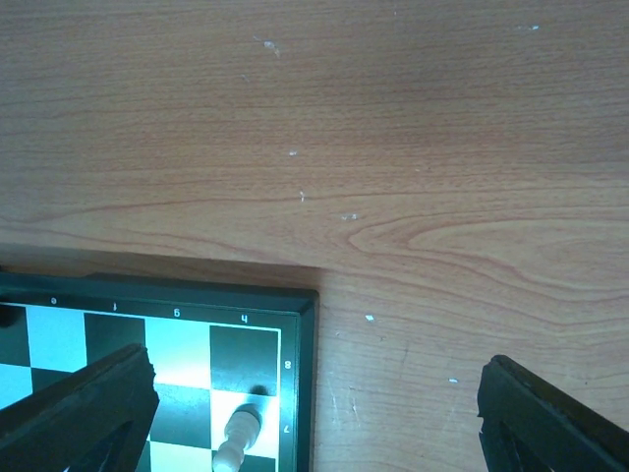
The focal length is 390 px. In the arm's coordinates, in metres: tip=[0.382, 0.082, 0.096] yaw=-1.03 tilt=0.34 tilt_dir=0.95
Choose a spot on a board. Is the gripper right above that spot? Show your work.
Board: pixel (230, 346)
Going straight down, the gripper lands at: (346, 284)
Offset right in the image: about -0.050 m
Offset up in the image: about -0.026 m
Image right, in the arm's axes = (cos(yaw), sin(yaw)) = (cos(-1.03), sin(-1.03)) = (0.515, -0.857)
Image up, in the arm's axes = (-sin(yaw), cos(yaw)) = (0.857, 0.515)
Move = offset right * image right + offset up * image up = -0.050 * (0.515, -0.857) + (-0.026) * (0.857, 0.515) = (-0.048, 0.029) m
New position = tip + move = (0.382, 0.082) + (-0.048, 0.029) = (0.334, 0.111) m
Length of the move = sqrt((-0.048)^2 + 0.029^2) = 0.056 m
Lined up (within 0.02 m)? 0.056 >= 0.02, so no
